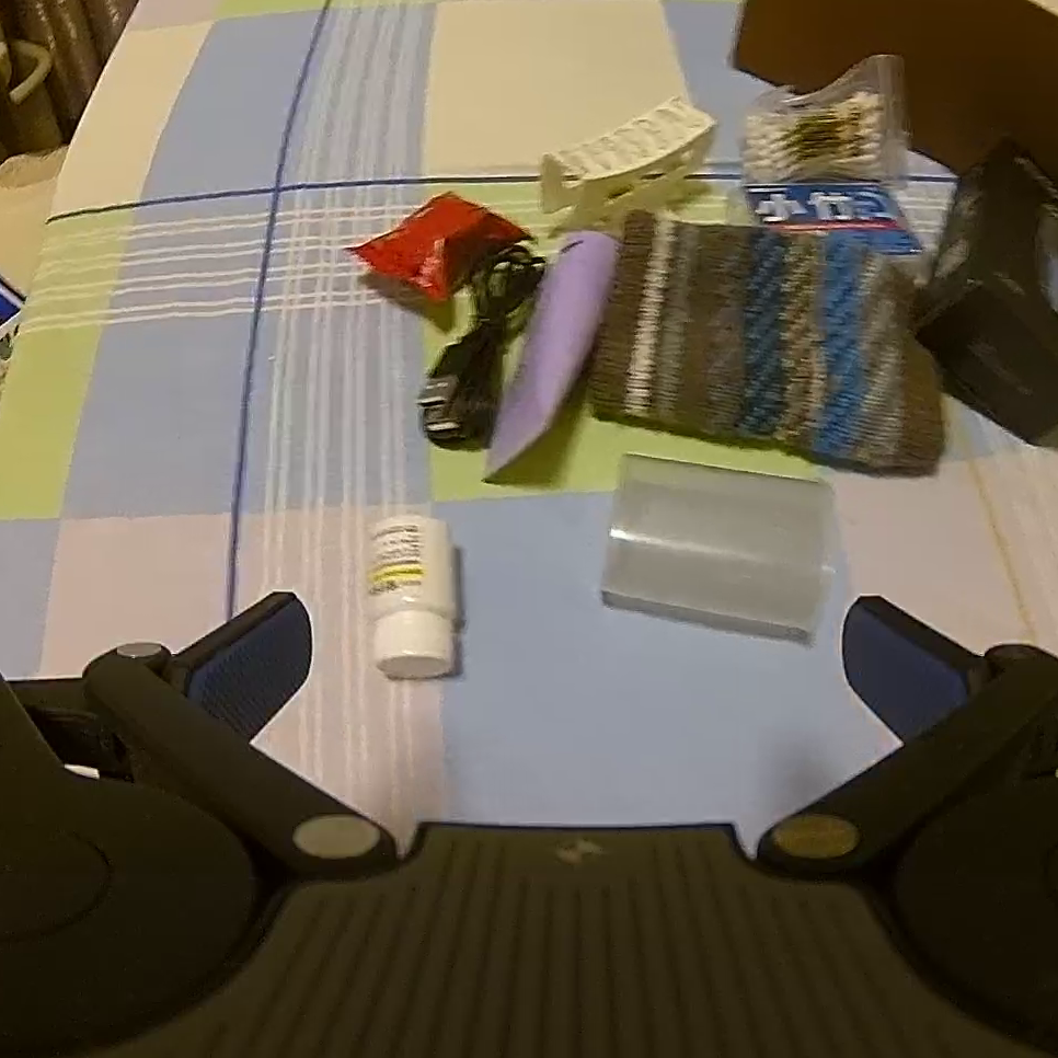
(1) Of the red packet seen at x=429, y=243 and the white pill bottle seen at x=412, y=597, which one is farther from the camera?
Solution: the red packet
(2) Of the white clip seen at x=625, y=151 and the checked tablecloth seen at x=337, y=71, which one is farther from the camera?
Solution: the checked tablecloth
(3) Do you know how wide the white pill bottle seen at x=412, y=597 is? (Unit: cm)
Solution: about 2.8 centimetres
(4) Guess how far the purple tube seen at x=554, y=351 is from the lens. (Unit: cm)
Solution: about 29.1 centimetres
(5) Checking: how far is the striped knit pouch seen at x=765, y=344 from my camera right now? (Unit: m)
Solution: about 0.303 metres
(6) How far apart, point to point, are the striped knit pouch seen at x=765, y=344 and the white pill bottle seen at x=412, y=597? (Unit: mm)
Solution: about 158 millimetres
